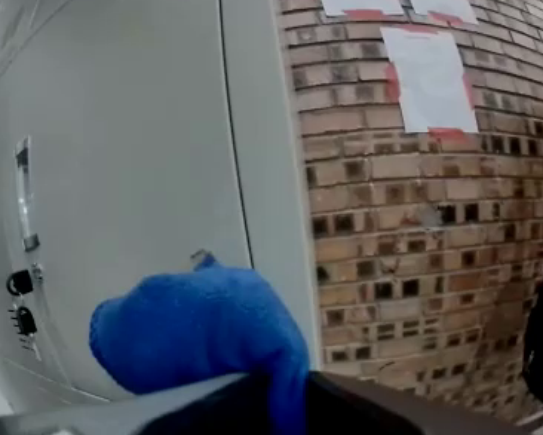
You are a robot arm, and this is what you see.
distance from camera to the brick wall at (x=404, y=208) ... 49.7 centimetres
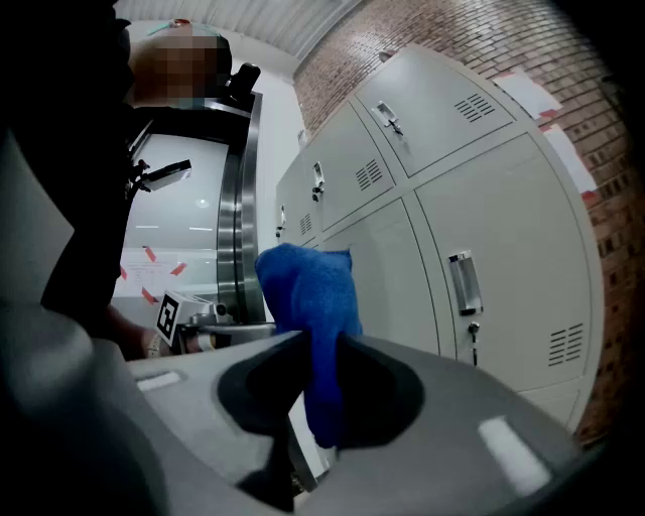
distance from camera to the surface at (x=210, y=264) ... 70.3 centimetres
